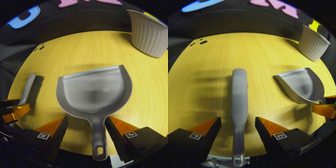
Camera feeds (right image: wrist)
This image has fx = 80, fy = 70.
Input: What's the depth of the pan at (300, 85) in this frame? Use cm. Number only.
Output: 23.6
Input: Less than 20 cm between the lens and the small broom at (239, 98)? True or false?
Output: True
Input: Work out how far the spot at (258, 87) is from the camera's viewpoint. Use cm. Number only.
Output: 21.7
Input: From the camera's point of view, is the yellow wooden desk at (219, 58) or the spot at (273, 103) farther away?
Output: yellow wooden desk at (219, 58)
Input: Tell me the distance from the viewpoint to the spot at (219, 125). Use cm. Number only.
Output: 11.3
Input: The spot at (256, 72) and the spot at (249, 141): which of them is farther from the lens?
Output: spot at (256, 72)
